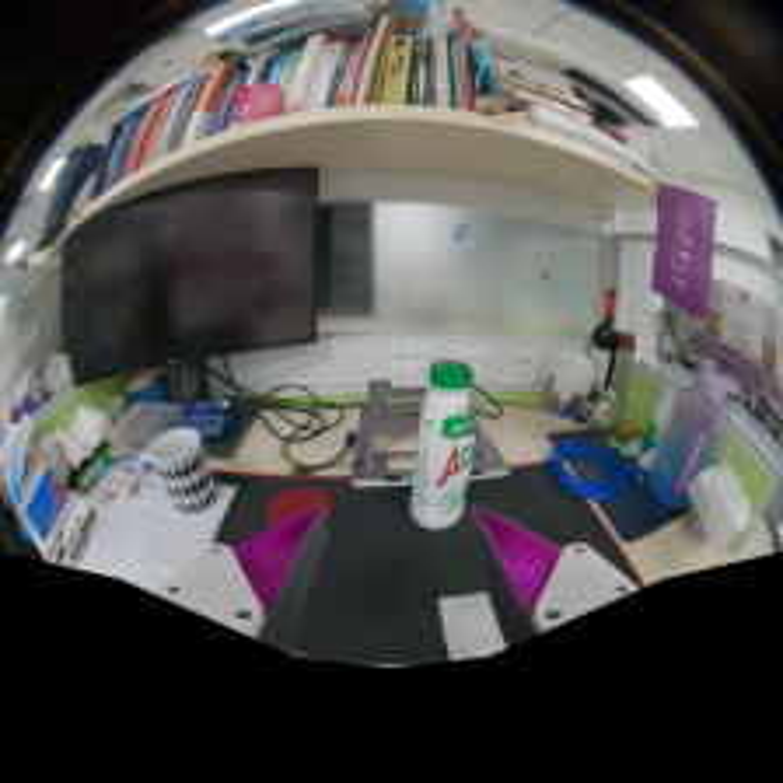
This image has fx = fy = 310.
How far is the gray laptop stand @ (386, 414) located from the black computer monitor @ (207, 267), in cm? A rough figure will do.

43

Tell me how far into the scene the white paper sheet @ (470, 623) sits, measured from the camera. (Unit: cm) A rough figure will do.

22

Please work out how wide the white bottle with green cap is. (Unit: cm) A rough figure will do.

6

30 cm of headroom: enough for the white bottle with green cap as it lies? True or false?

True.

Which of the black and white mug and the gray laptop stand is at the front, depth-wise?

black and white mug

